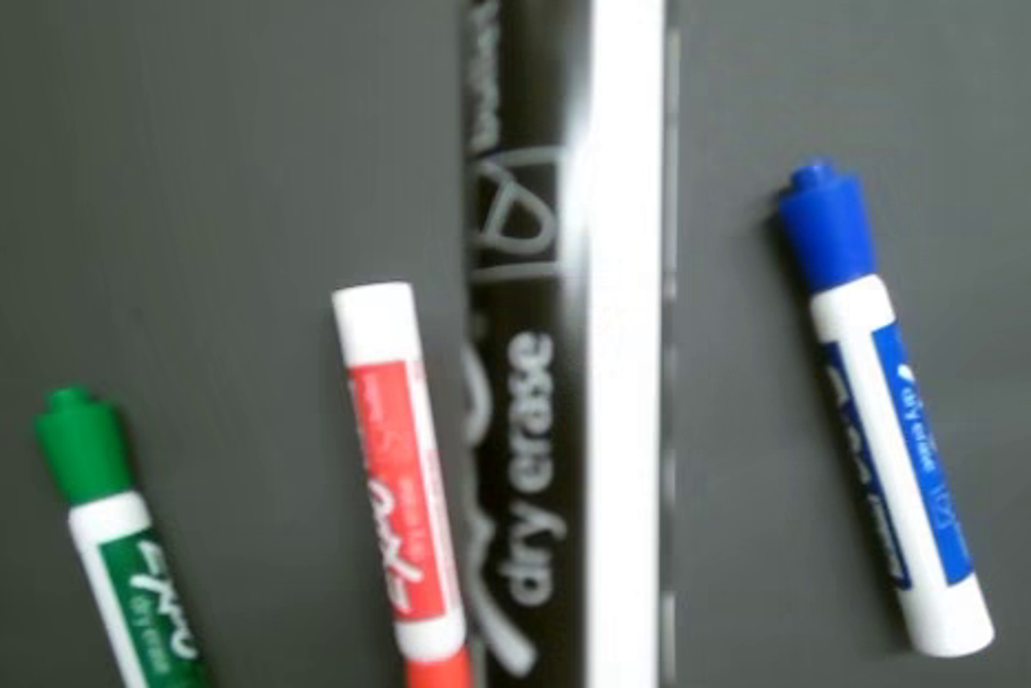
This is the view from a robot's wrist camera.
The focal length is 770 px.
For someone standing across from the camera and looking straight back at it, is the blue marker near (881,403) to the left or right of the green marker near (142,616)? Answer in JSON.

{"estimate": "left"}

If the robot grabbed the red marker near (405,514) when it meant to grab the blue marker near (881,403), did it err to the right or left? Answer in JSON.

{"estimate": "left"}

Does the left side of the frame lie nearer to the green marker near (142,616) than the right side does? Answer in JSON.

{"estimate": "yes"}

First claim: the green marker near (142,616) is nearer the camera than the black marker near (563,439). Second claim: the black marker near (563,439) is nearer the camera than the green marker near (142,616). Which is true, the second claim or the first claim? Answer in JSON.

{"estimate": "the second claim"}

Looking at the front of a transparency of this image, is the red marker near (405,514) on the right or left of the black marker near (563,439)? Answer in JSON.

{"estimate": "left"}

